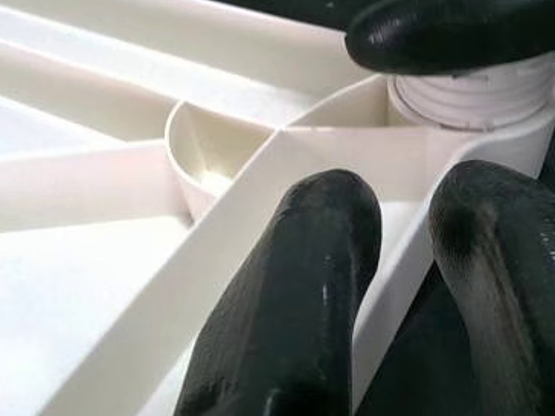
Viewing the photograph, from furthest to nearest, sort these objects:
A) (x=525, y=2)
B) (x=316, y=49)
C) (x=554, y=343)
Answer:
1. (x=316, y=49)
2. (x=525, y=2)
3. (x=554, y=343)

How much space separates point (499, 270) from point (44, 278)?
166 millimetres

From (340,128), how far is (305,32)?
47 mm

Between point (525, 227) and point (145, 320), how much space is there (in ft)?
0.326

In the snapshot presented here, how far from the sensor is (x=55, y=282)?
0.662 ft

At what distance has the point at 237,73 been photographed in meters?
0.219

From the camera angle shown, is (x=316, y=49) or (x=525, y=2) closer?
(x=525, y=2)

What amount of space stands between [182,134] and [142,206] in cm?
3.0

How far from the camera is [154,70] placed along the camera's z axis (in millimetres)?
232

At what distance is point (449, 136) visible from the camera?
16.5cm

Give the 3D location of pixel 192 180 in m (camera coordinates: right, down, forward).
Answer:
(-0.024, -0.008, 0.185)

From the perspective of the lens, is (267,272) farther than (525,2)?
No

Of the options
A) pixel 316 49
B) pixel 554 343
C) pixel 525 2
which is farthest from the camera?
pixel 316 49

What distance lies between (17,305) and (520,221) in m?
0.171

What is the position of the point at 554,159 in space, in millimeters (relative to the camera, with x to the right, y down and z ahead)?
(102, -18, 219)

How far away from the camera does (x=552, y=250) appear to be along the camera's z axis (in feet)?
0.214

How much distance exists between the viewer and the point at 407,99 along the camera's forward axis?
6.66 inches

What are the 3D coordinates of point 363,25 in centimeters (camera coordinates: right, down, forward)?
(2.0, -4.3, 14.2)

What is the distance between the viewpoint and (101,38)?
250 mm

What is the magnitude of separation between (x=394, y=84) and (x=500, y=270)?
0.377 feet

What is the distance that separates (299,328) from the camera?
0.063 metres

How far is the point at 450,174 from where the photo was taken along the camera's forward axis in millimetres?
93

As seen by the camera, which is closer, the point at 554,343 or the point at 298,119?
the point at 554,343
